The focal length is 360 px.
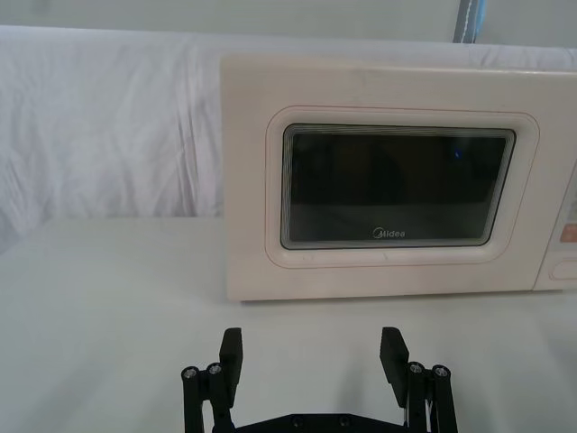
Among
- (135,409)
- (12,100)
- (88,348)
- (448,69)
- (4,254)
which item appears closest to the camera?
(135,409)

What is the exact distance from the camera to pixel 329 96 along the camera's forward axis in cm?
30.5

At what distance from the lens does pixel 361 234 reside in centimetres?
36.8

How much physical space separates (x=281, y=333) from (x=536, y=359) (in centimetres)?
24.3

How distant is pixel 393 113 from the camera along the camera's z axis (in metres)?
0.318

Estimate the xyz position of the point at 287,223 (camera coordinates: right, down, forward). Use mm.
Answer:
(-4, 6, 351)

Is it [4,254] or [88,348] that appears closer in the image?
[88,348]

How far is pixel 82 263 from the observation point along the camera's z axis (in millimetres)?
480

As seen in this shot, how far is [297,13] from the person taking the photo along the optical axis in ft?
2.728

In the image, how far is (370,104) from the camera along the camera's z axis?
312 millimetres

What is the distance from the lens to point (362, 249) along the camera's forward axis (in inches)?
14.75

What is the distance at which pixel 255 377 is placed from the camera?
0.310 m

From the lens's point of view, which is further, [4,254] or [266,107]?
[4,254]

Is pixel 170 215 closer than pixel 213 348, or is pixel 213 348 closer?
pixel 213 348

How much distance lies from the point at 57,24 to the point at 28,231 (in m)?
0.462

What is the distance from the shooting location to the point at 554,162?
0.357m

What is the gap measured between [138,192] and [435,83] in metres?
0.555

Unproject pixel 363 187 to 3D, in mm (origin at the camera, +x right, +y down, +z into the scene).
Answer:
(71, -29, 348)

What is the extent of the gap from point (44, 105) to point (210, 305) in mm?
482

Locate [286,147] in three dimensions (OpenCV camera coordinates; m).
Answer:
(-0.005, -0.062, 0.320)

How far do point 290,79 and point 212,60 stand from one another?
373mm

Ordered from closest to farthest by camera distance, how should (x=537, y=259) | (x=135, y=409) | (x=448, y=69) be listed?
(x=135, y=409) < (x=448, y=69) < (x=537, y=259)

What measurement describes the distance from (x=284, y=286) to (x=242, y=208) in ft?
0.321
